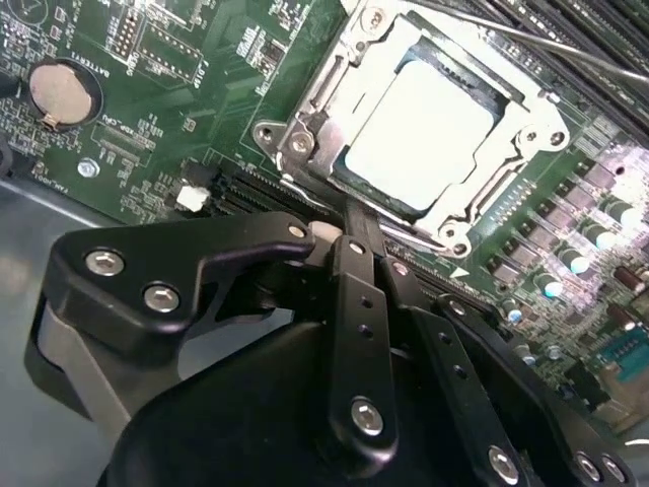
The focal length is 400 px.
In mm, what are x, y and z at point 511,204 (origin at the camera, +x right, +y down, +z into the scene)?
(79, -15, 166)

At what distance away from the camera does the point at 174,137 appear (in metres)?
0.151

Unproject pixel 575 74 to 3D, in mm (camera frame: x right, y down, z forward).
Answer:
(90, -59, 141)

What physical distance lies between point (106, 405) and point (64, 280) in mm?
21

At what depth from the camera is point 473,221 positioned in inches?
6.48

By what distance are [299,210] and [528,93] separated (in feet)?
0.315

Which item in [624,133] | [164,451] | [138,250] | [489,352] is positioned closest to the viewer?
[164,451]

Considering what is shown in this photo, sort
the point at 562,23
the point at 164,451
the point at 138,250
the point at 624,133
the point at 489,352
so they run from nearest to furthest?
the point at 164,451 → the point at 138,250 → the point at 489,352 → the point at 562,23 → the point at 624,133

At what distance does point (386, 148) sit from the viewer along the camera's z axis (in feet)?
0.479

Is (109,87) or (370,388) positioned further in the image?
(109,87)

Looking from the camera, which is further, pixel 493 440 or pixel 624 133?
pixel 624 133

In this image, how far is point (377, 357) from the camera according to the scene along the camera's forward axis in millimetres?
77

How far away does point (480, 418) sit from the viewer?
2.85 inches

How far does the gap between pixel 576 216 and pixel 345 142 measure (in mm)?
105

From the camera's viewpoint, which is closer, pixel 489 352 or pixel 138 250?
pixel 138 250

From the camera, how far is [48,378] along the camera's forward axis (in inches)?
3.00

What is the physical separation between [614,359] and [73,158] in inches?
10.57

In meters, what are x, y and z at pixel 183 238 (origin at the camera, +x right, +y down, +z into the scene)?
(-0.030, -0.001, 0.087)

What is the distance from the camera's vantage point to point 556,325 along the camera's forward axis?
0.652ft

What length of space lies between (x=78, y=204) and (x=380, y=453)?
157mm

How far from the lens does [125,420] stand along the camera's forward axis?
0.060 meters

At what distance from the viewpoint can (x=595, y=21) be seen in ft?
0.435

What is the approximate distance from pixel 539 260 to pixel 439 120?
0.279ft
